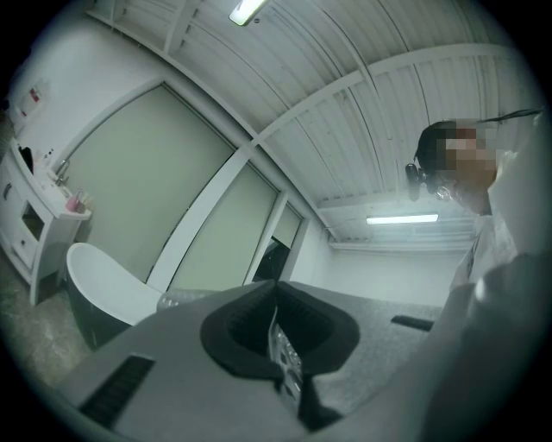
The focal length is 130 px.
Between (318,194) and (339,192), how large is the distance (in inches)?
14.68

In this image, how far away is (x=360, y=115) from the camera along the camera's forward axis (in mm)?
1030

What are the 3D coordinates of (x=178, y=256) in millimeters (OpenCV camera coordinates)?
(-796, 318, 906)

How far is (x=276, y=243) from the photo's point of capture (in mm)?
1972

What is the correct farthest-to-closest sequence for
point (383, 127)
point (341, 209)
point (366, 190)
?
1. point (341, 209)
2. point (366, 190)
3. point (383, 127)

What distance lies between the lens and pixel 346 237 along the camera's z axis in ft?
10.144

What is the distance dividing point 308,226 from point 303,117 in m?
1.681

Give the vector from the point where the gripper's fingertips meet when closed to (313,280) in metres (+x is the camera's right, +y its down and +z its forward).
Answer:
(0.733, 1.158, 2.239)

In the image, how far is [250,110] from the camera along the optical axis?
1.212 meters

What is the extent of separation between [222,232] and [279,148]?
1300 mm

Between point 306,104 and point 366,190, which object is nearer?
point 306,104

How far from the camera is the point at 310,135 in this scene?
1524 mm

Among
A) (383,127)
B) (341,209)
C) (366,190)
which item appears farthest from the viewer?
(341,209)

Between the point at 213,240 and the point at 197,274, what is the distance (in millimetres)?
357

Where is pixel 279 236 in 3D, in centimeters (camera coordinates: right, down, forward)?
(5.2, 27.2, 196.2)

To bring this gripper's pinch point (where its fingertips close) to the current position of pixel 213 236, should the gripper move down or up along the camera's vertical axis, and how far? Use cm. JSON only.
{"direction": "down", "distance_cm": 12.1}

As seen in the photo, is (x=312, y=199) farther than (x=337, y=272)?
No

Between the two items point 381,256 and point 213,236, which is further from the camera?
point 381,256

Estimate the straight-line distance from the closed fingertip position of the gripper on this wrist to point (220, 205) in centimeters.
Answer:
132.8

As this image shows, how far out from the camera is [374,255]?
2666 mm

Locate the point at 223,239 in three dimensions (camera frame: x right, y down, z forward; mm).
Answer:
(-529, 218, 1268)

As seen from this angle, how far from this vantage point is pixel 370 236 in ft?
8.735

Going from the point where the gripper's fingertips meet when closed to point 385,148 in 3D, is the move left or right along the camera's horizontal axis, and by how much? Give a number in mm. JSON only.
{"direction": "right", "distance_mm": 1309}

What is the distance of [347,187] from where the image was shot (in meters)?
1.983

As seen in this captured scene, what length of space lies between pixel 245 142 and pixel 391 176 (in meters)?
2.032

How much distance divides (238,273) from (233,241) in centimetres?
36.4

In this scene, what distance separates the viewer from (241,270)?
1381mm
